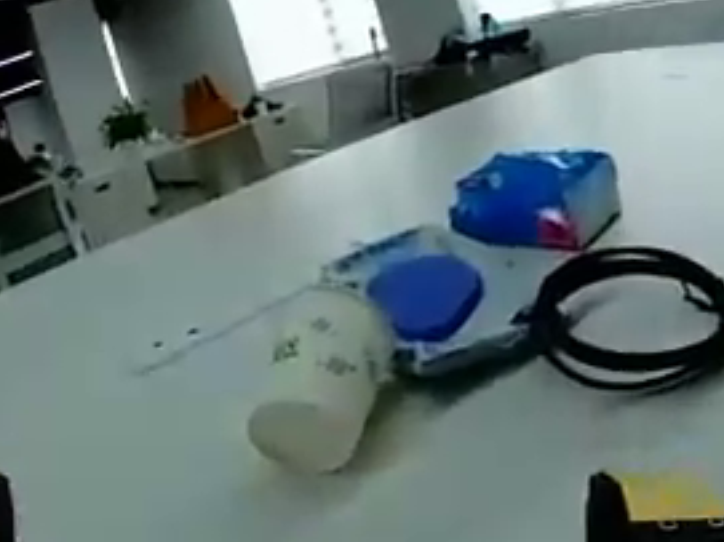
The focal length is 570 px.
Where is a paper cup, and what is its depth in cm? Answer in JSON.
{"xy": [332, 356], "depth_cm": 28.7}
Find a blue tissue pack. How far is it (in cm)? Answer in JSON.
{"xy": [551, 198], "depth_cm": 44.9}
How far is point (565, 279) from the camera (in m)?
0.338
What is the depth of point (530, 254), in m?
0.460
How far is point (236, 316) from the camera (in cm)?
51.5
